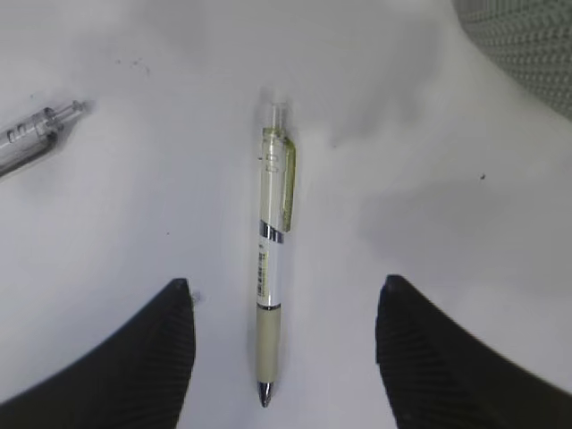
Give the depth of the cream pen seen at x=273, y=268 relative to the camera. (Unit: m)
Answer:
0.209 metres.
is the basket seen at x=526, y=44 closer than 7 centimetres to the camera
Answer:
No.
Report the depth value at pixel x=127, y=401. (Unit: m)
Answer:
0.073 metres.
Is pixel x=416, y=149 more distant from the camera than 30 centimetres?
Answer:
No.
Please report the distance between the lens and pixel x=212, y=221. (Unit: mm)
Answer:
210 millimetres.
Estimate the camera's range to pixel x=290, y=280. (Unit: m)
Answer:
0.221 metres.
